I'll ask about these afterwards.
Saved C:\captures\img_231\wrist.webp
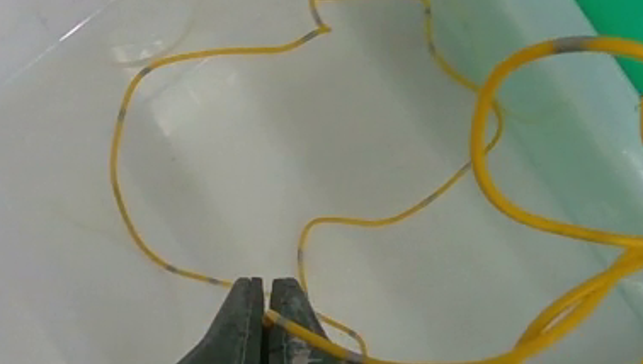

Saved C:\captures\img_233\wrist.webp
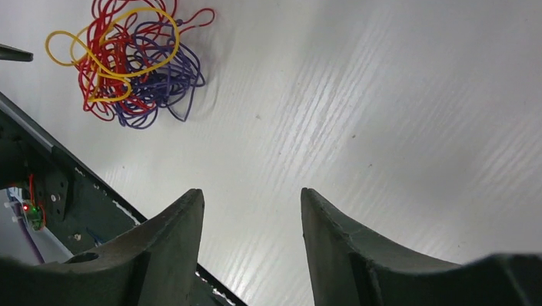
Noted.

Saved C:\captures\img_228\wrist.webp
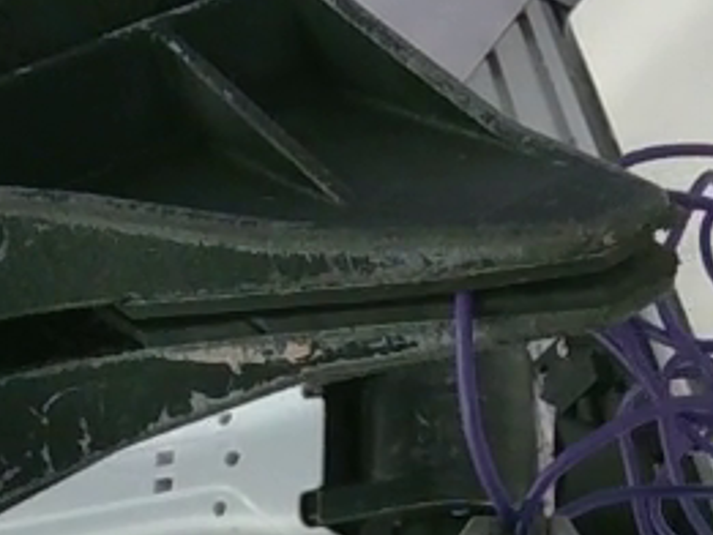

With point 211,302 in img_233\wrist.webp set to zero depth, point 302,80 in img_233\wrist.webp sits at -79mm.
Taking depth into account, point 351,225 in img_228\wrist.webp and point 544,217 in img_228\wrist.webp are 23mm apart.
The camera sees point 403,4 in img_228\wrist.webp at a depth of 672mm.
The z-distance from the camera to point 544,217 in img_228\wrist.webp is 131mm.
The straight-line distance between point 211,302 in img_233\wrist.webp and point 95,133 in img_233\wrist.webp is 208mm.
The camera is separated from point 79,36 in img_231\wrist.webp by 221mm.
